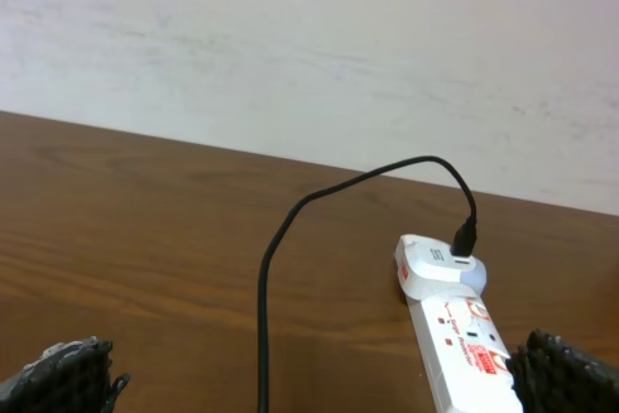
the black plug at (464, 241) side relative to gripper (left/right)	right
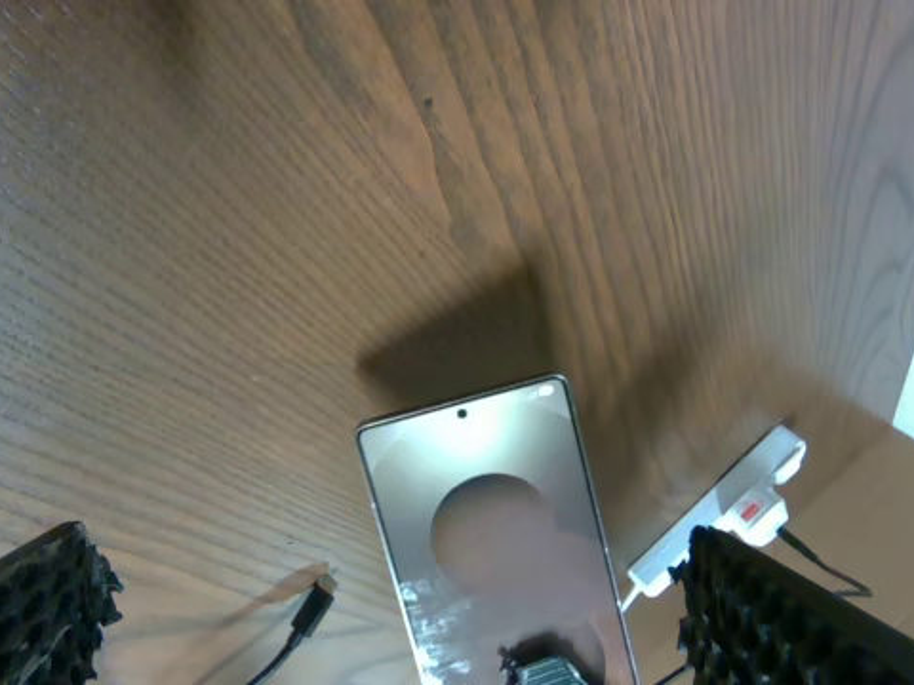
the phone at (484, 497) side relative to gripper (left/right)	right
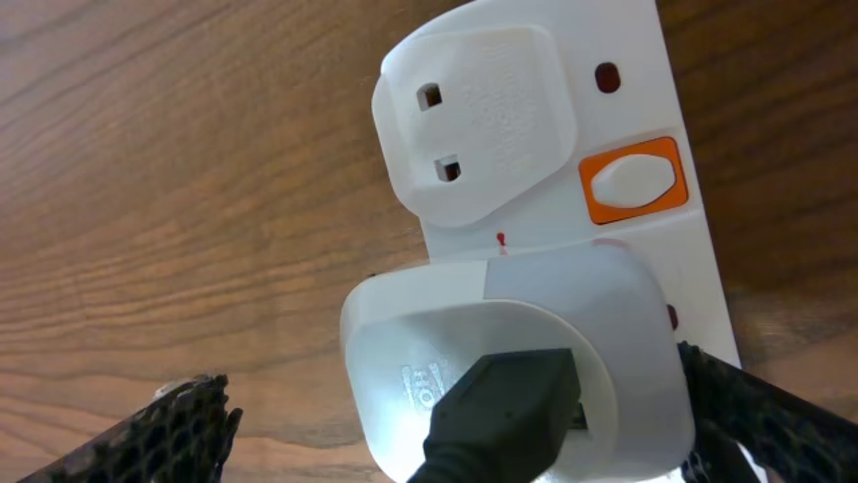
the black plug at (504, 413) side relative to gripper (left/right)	right
